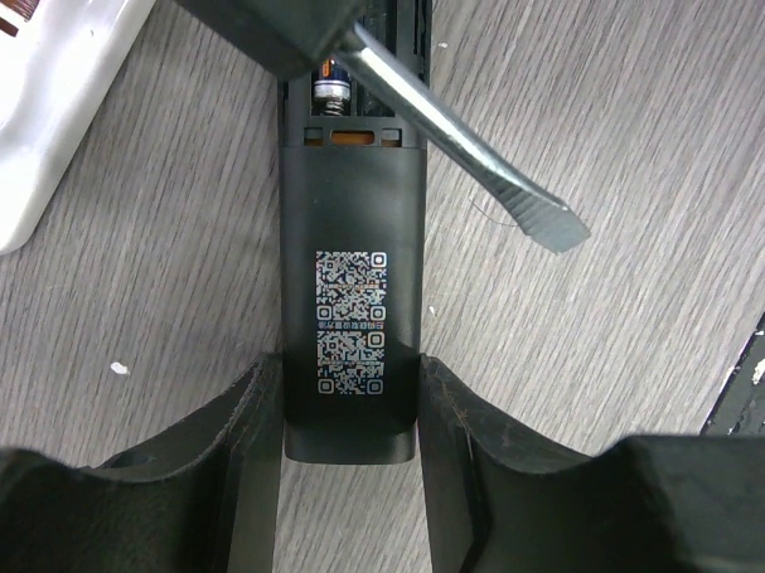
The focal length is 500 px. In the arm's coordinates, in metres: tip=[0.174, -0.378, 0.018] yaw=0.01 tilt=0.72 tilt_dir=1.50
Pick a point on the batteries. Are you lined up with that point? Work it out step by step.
Batteries: pixel (333, 95)
Spot straight below the gripper: (351, 365)
Gap right in the picture ≈ -0.005 m
Gap up in the picture ≈ 0.073 m
Picture right, in the arm's axes = (cos(yaw), sin(yaw)) = (cos(0.01), sin(0.01)) = (1.000, 0.010)
Picture up, in the arm's axes = (-sin(yaw), cos(yaw)) = (-0.010, 1.000)
Move = gap right × picture right + gap up × picture up = -0.005 × (1.000, 0.010) + 0.073 × (-0.010, 1.000) = (-0.006, 0.073) m
Goal = tip + move = (0.174, -0.378) + (-0.006, 0.073) = (0.168, -0.305) m
Length of the move = √((-0.006)² + 0.073²) = 0.073 m
Lined up (within 0.02 m)? 0.073 ≥ 0.02, so no
